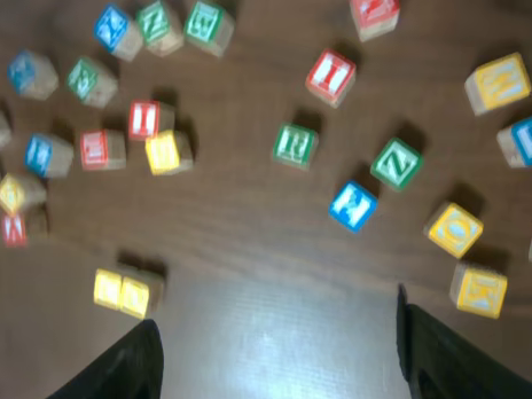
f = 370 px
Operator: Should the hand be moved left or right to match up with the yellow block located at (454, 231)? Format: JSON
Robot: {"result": "right"}
